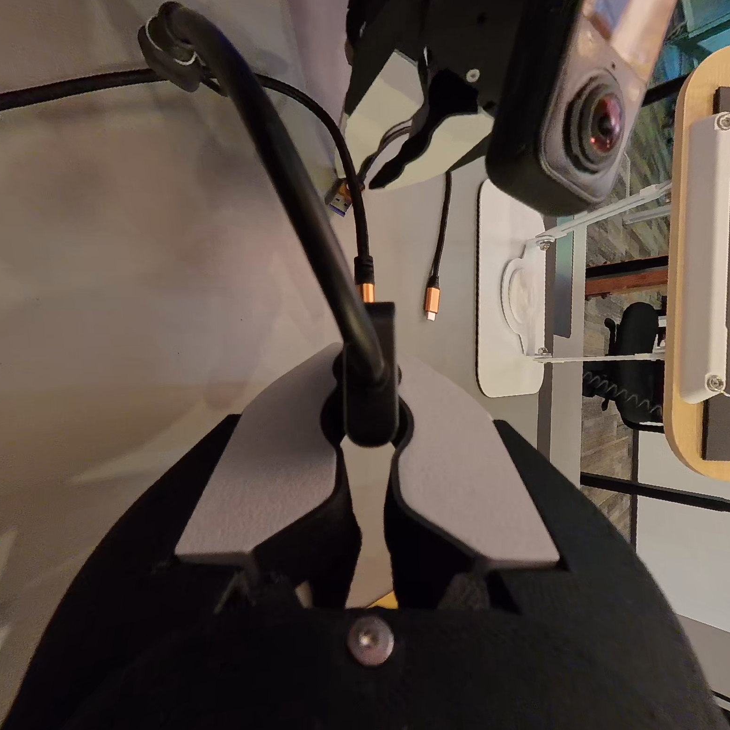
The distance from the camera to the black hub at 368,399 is 7.5 cm.
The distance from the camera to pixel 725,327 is 27.2 cm.
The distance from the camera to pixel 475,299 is 38.1 cm.
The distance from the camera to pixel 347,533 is 25.6 cm.
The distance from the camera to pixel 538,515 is 6.9 cm.
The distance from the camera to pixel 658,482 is 378.9 cm.
